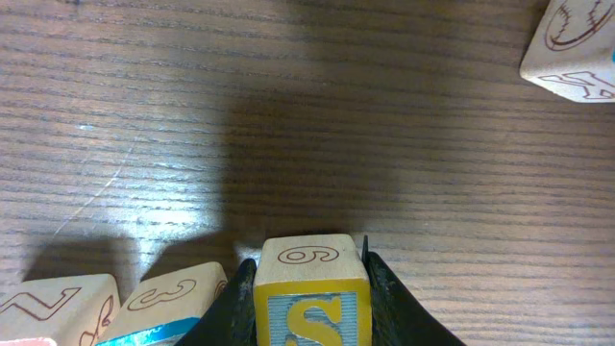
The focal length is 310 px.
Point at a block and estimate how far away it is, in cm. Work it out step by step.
Position in the image: (312, 301)
Endpoints: (254, 290), (369, 290)
Apparent size = 369 - 254 = 115 px
Real size ≈ 2.9 cm
Depth = focal length * real size / apparent size = 310 * 2.9 / 115 = 7.8 cm
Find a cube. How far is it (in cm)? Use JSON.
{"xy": [59, 311], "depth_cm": 8.5}
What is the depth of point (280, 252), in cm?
9.4
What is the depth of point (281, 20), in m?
0.095
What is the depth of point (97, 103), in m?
0.094
